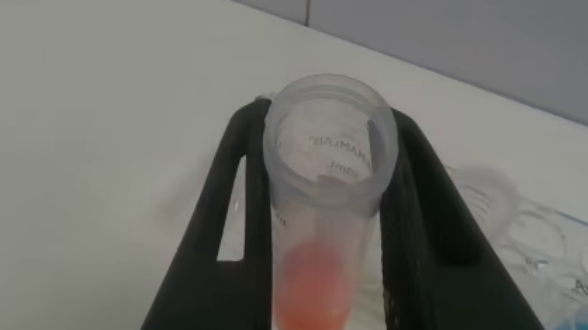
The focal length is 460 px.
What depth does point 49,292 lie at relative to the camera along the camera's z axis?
28.7cm

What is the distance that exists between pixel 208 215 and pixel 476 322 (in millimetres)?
51

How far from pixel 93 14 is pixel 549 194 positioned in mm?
478

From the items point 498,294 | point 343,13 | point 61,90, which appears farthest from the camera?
point 343,13

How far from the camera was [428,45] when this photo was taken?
1.393 feet

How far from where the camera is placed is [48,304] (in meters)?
0.28

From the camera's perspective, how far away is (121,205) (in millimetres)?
331

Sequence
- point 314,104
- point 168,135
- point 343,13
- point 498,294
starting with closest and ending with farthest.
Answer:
point 498,294, point 314,104, point 168,135, point 343,13

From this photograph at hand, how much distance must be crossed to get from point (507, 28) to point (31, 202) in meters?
0.40

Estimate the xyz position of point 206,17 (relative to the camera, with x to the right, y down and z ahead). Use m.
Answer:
(-0.097, -0.163, 0.494)

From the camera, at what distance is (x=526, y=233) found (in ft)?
1.08

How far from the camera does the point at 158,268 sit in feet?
0.99

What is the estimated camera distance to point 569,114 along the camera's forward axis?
1.325ft

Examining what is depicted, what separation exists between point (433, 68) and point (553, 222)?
177mm

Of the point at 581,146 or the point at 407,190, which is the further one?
the point at 581,146

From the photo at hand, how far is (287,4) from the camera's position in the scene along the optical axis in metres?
0.47

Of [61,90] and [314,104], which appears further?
[61,90]

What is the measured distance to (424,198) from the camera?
9.6 cm

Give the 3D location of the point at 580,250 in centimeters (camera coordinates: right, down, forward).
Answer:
(19.8, 5.9, 32.2)

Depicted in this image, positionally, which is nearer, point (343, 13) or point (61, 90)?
point (61, 90)

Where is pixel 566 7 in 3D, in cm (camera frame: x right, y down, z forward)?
(20.9, -12.1, 34.6)

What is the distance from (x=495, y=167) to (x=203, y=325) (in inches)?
13.51

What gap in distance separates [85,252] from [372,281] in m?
0.19
